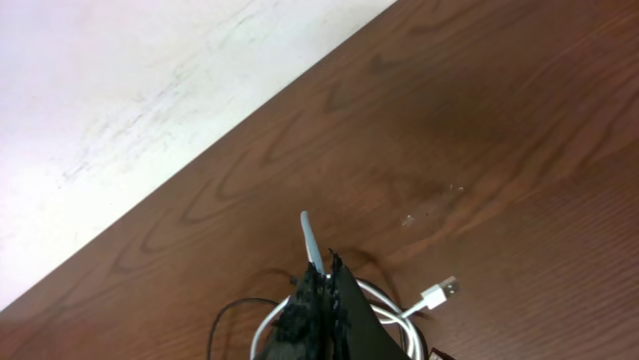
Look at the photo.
Compute the depth of point (507, 164) in camera coordinates. Use a full sentence.
=> Point (507, 164) is at a depth of 364 millimetres.
Compute the depth of point (235, 209) in camera coordinates. Use a full sentence.
=> Point (235, 209) sits 538 millimetres from the camera.
When you look at this picture and think about how far things are from the camera, which would you say is nearer, point (123, 17) or point (261, 175)? Use a full sentence.
=> The nearer to the camera, of point (123, 17) and point (261, 175), is point (123, 17).
